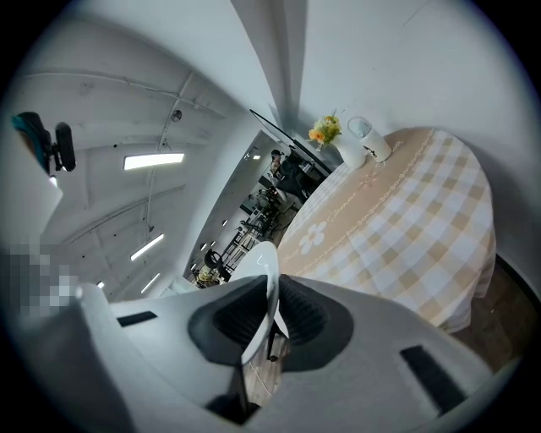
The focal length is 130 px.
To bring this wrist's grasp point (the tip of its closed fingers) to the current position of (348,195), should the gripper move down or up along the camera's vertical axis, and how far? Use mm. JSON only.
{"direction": "up", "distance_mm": 125}

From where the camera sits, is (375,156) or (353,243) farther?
(375,156)

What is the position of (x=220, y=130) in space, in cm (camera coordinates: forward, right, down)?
(291.7, -134.7, -215.5)

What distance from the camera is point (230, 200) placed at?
171.69 inches

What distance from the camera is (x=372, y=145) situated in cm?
38.6

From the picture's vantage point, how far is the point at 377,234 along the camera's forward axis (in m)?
0.27

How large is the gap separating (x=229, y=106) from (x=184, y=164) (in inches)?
76.11

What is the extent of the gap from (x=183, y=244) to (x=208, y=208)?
2.18 metres

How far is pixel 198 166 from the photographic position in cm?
332.7

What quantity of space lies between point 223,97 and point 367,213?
10.826 ft

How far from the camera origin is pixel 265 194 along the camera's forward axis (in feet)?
14.21

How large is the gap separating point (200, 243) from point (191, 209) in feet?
5.00

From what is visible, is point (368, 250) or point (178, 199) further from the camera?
point (178, 199)

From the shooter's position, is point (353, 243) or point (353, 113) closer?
point (353, 243)

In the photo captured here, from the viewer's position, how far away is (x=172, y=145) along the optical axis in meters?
2.18

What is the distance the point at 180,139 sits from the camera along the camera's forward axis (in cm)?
225.4

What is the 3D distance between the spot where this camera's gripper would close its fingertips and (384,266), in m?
0.27

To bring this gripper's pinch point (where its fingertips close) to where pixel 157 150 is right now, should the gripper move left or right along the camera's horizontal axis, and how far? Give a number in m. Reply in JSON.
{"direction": "left", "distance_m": 1.967}

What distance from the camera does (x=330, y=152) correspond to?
5.864ft

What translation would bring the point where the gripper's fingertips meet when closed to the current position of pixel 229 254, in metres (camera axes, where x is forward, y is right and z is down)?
(4.322, -1.519, 1.519)

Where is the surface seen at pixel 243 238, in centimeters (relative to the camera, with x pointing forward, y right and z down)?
(405.0, -88.7, 87.1)

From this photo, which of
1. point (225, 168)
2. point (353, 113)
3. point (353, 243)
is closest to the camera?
point (353, 243)

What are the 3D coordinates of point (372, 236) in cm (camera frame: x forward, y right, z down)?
(28.5, 26.9, 6.5)

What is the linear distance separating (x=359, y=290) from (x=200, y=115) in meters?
3.50

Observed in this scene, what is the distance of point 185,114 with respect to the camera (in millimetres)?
1846

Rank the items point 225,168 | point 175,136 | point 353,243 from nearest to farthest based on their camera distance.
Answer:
point 353,243 → point 175,136 → point 225,168

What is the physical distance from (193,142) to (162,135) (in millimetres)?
1278
